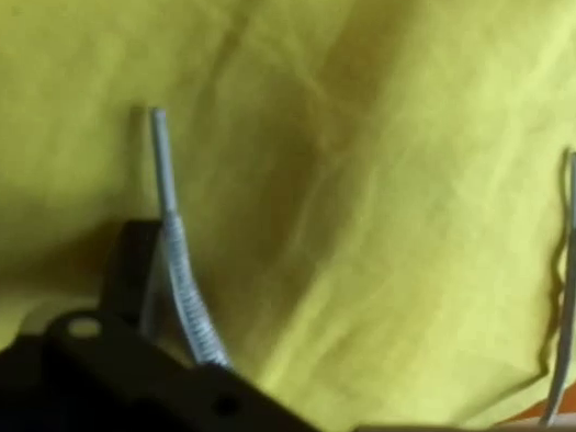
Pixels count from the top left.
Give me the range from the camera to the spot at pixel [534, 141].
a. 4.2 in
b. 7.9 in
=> b
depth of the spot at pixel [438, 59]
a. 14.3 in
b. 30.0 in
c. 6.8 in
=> c
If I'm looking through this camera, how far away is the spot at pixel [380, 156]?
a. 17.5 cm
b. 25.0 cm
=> a
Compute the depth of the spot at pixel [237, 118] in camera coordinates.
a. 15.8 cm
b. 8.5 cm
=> a
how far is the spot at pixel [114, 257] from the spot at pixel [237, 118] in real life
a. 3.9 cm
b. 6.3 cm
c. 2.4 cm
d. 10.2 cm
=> a
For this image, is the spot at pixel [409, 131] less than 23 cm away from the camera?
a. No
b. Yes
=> b
